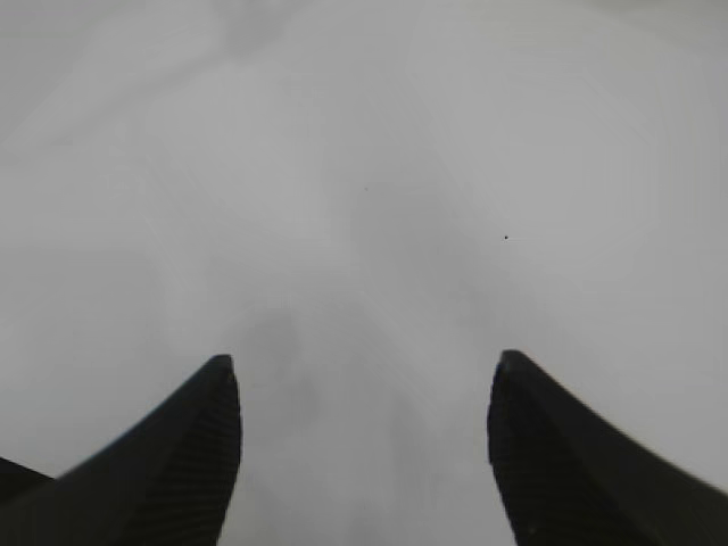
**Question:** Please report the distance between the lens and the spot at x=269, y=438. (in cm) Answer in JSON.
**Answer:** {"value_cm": 27.9}

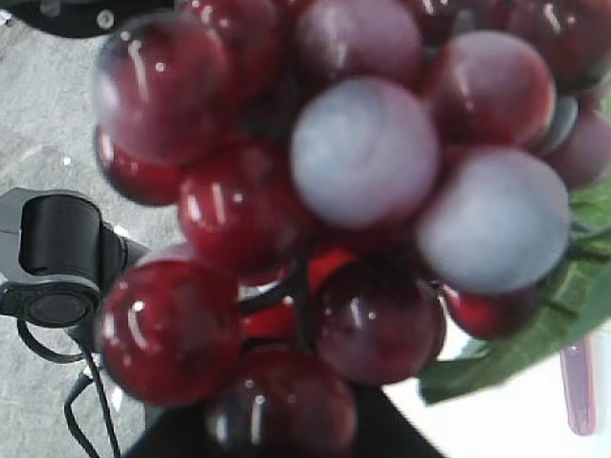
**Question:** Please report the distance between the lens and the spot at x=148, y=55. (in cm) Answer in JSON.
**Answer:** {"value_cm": 7.3}

